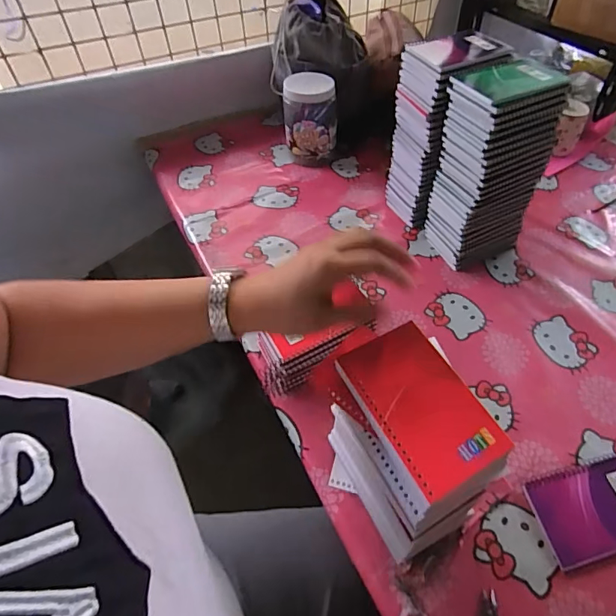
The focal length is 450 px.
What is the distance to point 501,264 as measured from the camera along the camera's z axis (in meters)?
0.698

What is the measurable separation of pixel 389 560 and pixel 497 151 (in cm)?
47.9

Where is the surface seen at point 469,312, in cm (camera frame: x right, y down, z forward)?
(24.0, 0.3, 64.8)

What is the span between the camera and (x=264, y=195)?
828 millimetres

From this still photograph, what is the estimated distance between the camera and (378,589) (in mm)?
465

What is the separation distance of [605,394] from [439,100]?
0.443m

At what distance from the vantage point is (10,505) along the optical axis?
0.688 ft

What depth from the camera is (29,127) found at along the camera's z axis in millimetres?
859

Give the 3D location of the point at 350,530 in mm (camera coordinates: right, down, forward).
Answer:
(47, 228, 498)

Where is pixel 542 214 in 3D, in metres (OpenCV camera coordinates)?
(0.424, -0.170, 0.759)

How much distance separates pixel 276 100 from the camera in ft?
3.309

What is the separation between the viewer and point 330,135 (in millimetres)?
855

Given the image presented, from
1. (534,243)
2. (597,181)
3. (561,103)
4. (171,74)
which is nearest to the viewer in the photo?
(561,103)

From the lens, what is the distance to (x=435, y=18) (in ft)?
3.590

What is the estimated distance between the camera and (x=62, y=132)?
887mm

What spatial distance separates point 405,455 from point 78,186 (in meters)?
0.881

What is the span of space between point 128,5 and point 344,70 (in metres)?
0.407

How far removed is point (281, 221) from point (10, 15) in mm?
550

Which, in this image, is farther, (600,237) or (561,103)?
(600,237)

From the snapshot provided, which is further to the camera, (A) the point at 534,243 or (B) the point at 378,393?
(A) the point at 534,243

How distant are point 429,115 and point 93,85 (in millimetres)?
656

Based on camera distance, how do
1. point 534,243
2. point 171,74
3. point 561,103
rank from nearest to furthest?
point 561,103, point 534,243, point 171,74

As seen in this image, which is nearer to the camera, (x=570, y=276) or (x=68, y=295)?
(x=68, y=295)
